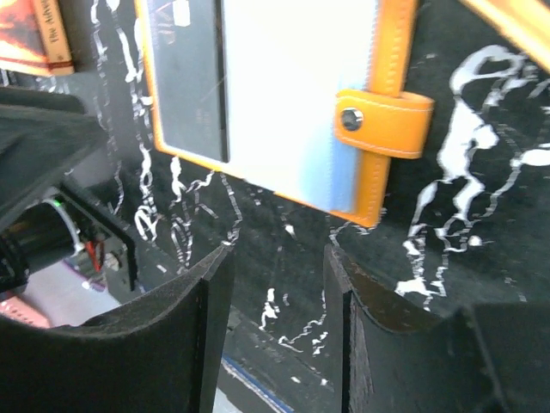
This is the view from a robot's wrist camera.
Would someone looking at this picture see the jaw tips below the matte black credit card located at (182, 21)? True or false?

True.

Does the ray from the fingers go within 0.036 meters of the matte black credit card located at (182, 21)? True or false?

False.

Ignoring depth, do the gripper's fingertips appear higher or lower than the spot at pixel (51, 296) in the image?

Higher.

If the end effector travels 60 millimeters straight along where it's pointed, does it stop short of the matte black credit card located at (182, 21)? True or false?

True.

